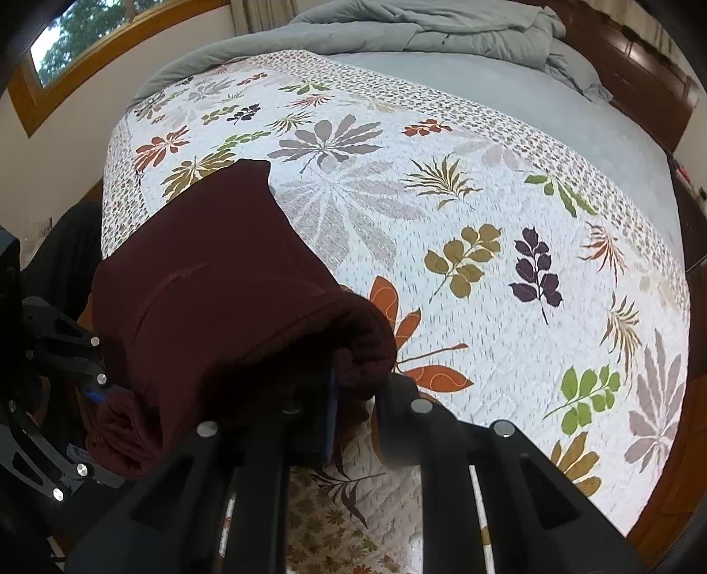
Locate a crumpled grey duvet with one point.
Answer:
[420, 26]

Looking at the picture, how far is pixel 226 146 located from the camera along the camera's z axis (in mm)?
406

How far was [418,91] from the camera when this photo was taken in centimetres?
49.8

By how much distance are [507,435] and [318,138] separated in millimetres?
451

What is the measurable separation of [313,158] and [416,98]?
0.324m

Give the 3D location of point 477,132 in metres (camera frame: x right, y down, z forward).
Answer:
(0.216, -0.276, 0.378)

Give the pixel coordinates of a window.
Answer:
[89, 31]

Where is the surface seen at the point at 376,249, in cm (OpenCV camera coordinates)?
(2.4, -4.1, 26.9)

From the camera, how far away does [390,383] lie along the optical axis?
3.80 inches

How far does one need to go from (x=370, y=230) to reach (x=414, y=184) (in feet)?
0.304

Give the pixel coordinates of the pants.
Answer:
(220, 287)

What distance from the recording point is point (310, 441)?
2.72 inches

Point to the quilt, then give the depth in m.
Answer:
(442, 220), 0.280 m

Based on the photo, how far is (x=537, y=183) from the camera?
305mm

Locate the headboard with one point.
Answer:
(640, 74)

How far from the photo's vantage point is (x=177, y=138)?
0.444 m

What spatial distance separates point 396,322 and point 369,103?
0.475 m

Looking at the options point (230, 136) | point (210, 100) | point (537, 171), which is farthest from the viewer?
point (210, 100)

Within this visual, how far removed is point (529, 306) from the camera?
0.732 feet

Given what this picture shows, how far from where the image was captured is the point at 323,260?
10.52 inches

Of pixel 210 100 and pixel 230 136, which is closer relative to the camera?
pixel 230 136
